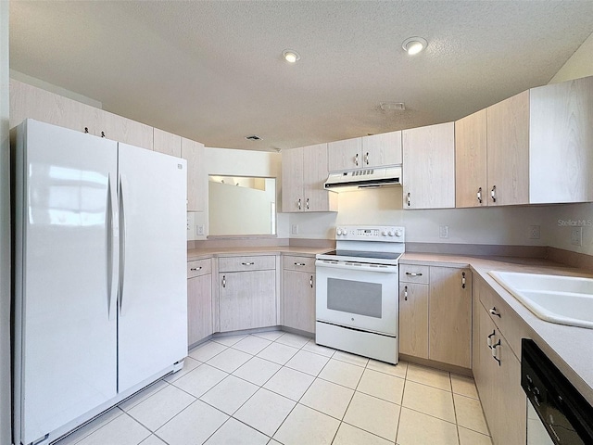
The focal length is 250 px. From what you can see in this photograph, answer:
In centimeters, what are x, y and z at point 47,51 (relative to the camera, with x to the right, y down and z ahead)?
(-178, -123, 179)

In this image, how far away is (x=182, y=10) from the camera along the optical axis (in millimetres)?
1465

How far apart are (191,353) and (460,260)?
2565 mm

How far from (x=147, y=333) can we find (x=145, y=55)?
6.68ft

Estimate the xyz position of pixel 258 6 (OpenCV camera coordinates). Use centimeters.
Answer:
(-22, -124, 144)

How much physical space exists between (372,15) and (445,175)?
146cm

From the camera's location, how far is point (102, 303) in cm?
154

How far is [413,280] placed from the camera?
2.13 meters

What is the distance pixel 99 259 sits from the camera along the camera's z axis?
1529 millimetres

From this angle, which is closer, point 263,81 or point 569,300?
point 569,300

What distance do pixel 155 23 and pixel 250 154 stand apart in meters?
1.77

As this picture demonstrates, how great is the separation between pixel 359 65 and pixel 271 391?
257 centimetres

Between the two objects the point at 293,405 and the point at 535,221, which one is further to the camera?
the point at 535,221

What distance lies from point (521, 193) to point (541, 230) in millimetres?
831

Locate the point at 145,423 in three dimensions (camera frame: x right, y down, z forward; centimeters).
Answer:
(-95, 126, 156)

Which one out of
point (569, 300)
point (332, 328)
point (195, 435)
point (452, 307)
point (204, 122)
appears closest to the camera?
point (569, 300)

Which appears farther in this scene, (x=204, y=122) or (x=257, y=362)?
(x=204, y=122)

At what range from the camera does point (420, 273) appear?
2105mm

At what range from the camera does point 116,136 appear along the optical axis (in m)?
2.01

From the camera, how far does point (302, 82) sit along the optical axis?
87.0 inches

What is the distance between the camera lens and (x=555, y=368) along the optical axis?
2.22 feet

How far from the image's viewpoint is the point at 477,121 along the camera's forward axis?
6.65ft

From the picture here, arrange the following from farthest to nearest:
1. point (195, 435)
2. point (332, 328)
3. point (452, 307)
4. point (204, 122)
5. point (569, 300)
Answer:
point (204, 122)
point (332, 328)
point (452, 307)
point (195, 435)
point (569, 300)
